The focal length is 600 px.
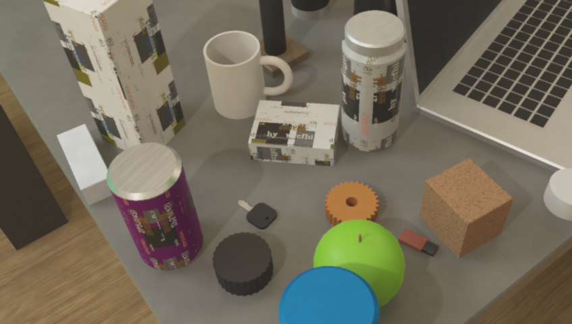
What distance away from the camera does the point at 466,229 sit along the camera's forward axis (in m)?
0.545

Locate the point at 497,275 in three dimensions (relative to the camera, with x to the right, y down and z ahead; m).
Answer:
(0.200, 0.107, 0.569)

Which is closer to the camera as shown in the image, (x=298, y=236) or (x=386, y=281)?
(x=386, y=281)

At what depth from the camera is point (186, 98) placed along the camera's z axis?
0.762 metres

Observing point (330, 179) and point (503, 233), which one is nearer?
point (503, 233)

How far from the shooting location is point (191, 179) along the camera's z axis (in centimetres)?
67.2

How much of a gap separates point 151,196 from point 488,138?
38.1 cm

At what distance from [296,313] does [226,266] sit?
0.472ft

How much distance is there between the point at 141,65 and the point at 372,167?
27.0cm

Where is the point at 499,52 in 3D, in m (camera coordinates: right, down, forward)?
(0.270, -0.138, 0.761)

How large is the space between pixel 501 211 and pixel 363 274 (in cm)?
15.5

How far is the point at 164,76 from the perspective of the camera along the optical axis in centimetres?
66.0

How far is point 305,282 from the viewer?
0.453 m

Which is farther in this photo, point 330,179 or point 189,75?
point 189,75

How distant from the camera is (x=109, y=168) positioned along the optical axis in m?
0.528

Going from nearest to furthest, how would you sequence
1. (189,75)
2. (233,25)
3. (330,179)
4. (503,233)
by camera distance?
1. (503,233)
2. (330,179)
3. (189,75)
4. (233,25)

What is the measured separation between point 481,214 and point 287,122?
240 mm

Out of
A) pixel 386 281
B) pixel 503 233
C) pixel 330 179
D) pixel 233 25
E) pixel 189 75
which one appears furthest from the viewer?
pixel 233 25

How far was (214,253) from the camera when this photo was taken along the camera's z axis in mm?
576

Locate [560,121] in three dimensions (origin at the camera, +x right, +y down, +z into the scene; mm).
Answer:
(308, -45, 676)

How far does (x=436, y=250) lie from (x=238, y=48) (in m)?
0.334

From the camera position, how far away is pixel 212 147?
0.702m

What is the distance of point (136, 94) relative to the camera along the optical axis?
63.0 centimetres
